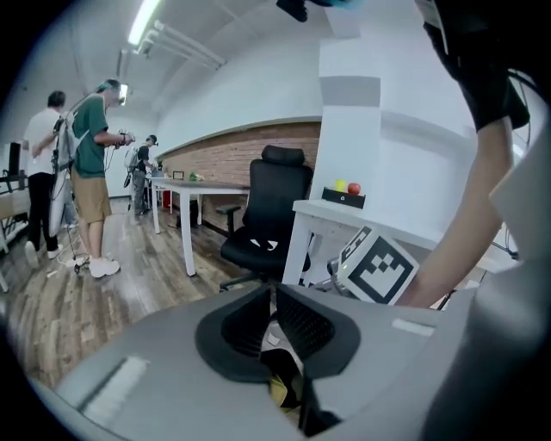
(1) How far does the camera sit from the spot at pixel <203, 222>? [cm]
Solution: 207.8
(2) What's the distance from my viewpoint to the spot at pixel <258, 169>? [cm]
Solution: 102.6
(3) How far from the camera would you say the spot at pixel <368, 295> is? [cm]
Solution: 9.4
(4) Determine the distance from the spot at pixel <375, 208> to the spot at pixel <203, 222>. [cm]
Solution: 233.1
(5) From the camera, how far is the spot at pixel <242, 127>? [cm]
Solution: 126.7
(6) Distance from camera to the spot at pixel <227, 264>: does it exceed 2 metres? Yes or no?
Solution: No
